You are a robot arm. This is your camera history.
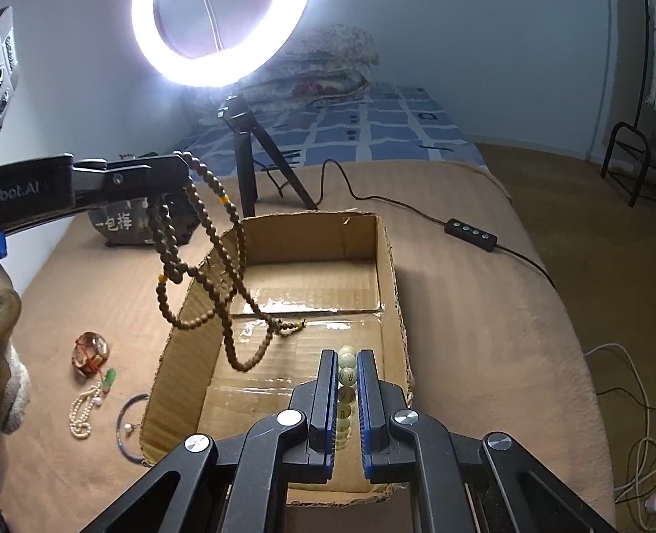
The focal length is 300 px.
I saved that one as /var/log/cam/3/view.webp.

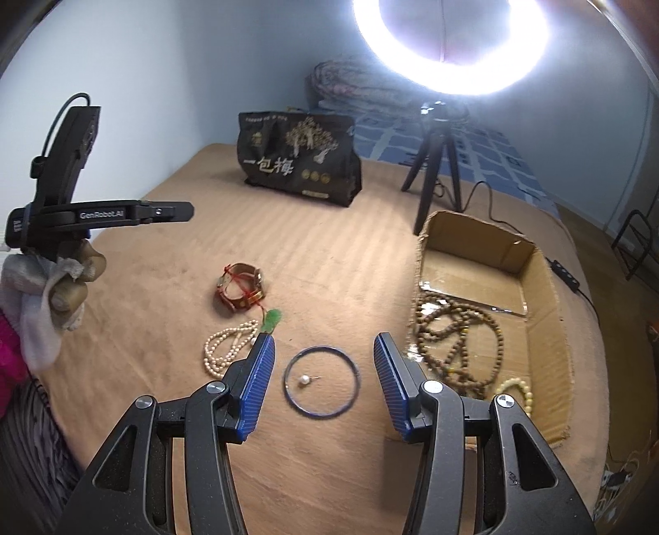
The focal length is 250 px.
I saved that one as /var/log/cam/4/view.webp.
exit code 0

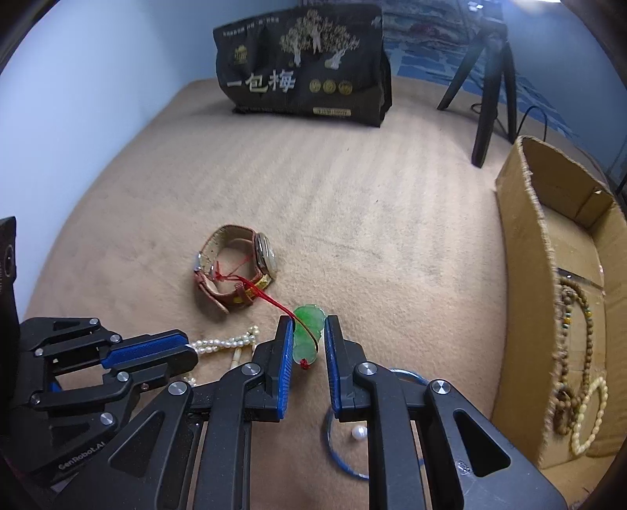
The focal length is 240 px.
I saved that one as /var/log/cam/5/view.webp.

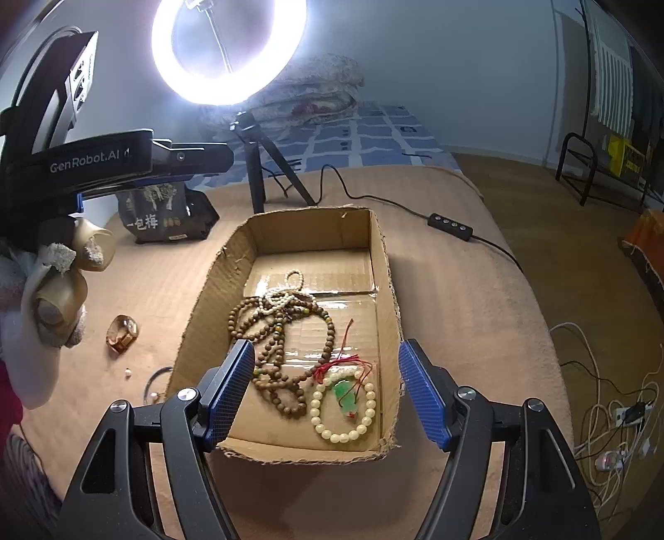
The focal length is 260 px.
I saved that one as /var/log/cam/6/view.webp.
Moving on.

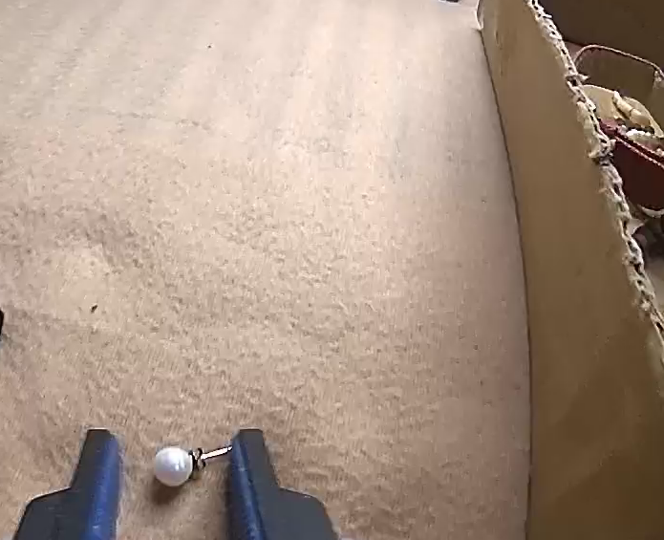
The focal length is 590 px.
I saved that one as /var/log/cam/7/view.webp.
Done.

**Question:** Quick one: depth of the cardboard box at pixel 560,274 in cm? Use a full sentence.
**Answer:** The distance between the lens and the cardboard box at pixel 560,274 is 12.6 cm.

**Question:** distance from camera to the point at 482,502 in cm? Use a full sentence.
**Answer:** From the lens, the point at 482,502 is about 12.3 cm away.

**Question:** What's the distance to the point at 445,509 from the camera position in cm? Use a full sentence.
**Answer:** The camera's distance to the point at 445,509 comes out to 12.1 cm.

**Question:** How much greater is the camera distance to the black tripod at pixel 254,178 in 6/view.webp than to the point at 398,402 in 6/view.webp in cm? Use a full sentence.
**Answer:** The distance from the camera to the black tripod at pixel 254,178 in 6/view.webp exceeds that to the point at 398,402 in 6/view.webp by 21.4 cm.

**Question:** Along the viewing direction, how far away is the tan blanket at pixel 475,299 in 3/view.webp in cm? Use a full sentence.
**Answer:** Measured from the camera, the tan blanket at pixel 475,299 in 3/view.webp is 27.8 cm away.

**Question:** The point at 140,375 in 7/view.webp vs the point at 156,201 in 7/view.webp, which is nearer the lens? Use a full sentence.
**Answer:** Of the point at 140,375 in 7/view.webp and the point at 156,201 in 7/view.webp, nearest the camera position is the point at 140,375 in 7/view.webp.

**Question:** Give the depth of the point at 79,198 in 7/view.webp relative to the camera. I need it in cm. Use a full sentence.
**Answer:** The depth at the point at 79,198 in 7/view.webp is 15.9 cm.

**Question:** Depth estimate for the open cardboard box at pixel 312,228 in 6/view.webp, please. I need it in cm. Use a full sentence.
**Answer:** The camera's distance to the open cardboard box at pixel 312,228 in 6/view.webp comes out to 31.6 cm.

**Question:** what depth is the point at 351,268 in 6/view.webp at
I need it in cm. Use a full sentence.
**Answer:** The point at 351,268 in 6/view.webp lies at roughly 30.3 cm from the camera.

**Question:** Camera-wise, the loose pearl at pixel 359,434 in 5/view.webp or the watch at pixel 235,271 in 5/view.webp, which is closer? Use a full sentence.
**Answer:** Between the loose pearl at pixel 359,434 in 5/view.webp and the watch at pixel 235,271 in 5/view.webp, the one that comes first in depth is the loose pearl.

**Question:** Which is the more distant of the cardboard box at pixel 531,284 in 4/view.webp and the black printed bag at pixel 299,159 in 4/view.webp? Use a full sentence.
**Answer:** Between the black printed bag at pixel 299,159 in 4/view.webp and the cardboard box at pixel 531,284 in 4/view.webp, the one that lies farther from the camera is the black printed bag.

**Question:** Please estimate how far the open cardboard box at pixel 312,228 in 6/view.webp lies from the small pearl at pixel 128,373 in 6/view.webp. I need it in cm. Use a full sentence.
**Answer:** The vector from the open cardboard box at pixel 312,228 in 6/view.webp to the small pearl at pixel 128,373 in 6/view.webp has a length of 30.6 cm.

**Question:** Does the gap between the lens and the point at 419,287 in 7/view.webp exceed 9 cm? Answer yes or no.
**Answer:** yes

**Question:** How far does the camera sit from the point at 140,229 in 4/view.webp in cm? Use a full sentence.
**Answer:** The estimated depth of the point at 140,229 in 4/view.webp from the camera is 38.6 cm.

